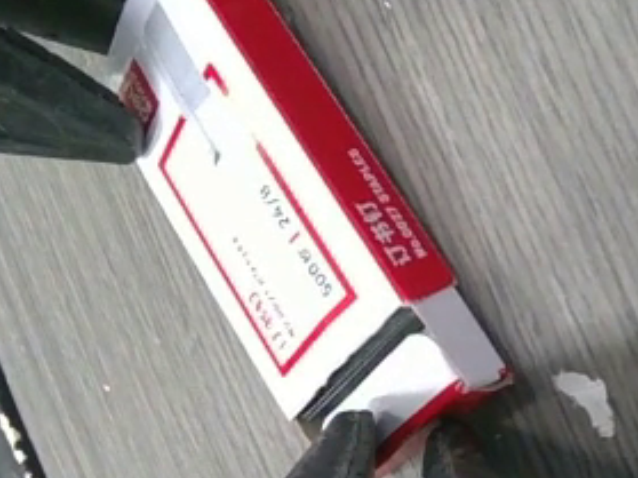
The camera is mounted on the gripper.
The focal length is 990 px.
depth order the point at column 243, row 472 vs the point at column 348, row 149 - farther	The point at column 243, row 472
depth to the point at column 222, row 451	201 millimeters
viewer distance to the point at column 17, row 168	240 millimeters
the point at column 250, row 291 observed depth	157 millimeters
